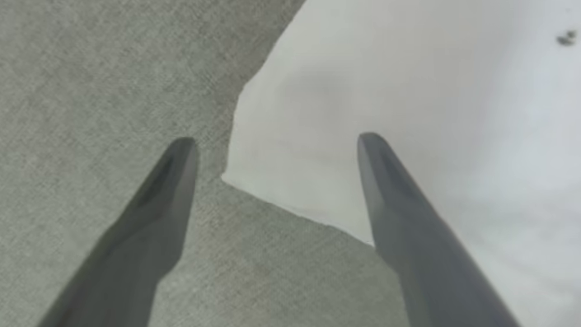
### How far from the camera would you say the point at (x=442, y=185) is, in cm? No need to be exact. Spell it out.
Twelve centimetres.

### How far from the camera would you say the point at (x=460, y=121) is, in cm? No need to be exact. Spell it out.
Eleven centimetres.

### How far from the camera would you say the point at (x=503, y=281) is, in cm? No need to be exact. Spell it out.
Thirteen centimetres.

